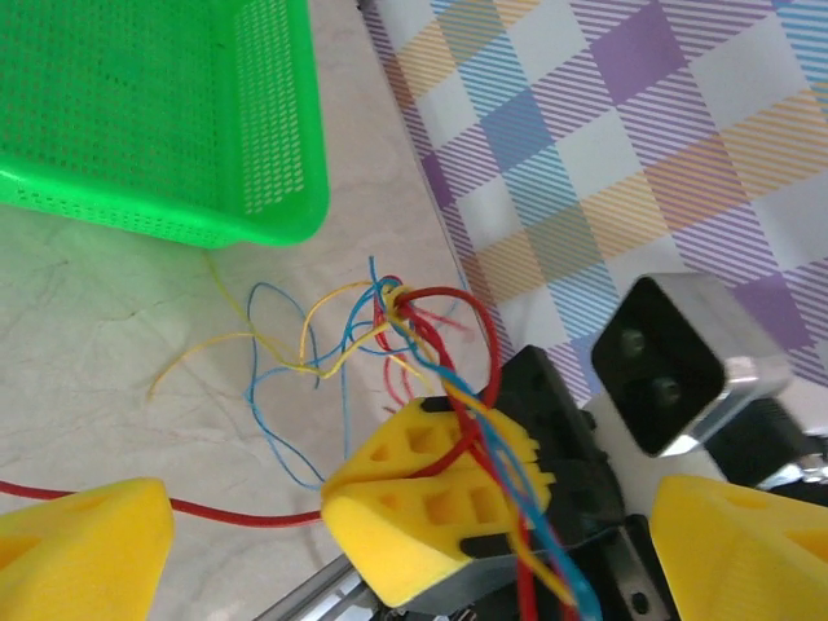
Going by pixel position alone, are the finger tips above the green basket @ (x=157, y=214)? nope
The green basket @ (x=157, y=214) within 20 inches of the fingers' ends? yep
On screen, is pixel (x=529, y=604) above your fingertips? nope
